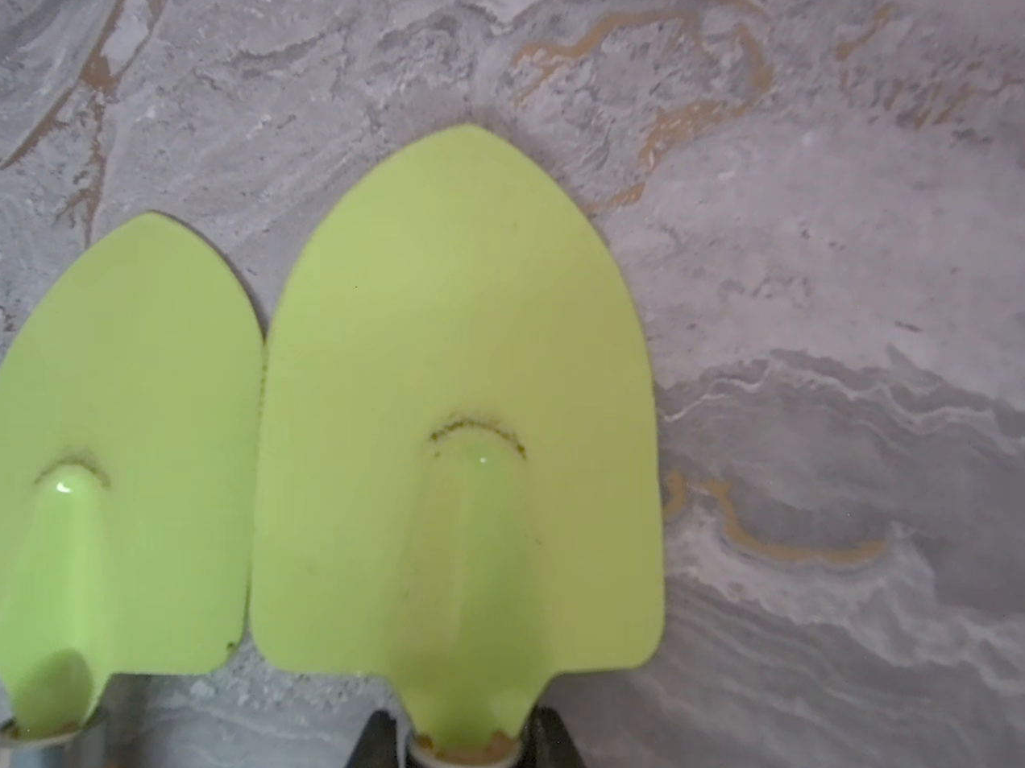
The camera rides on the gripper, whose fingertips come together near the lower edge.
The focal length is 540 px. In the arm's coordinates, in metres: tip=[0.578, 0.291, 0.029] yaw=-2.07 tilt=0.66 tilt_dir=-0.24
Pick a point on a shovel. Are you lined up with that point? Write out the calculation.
Shovel: pixel (94, 583)
Where the gripper would land if lowered straight down: (472, 742)
Gap right in the image ≈ -0.069 m
Gap up in the image ≈ 0.025 m
Image right, in the arm's axes = (cos(yaw), sin(yaw)) = (cos(-2.07), sin(-2.07)) = (-0.479, -0.878)
Image up, in the arm's axes = (-sin(yaw), cos(yaw)) = (0.878, -0.479)
Move = gap right * image right + gap up * image up = -0.069 * (-0.479, -0.878) + 0.025 * (0.878, -0.479) = (0.055, 0.049) m
Goal = tip + move = (0.578, 0.291) + (0.055, 0.049) = (0.633, 0.340) m
Length of the move = sqrt(0.055^2 + 0.049^2) = 0.074 m
Lined up (within 0.02 m)? 0.074 >= 0.02, so no
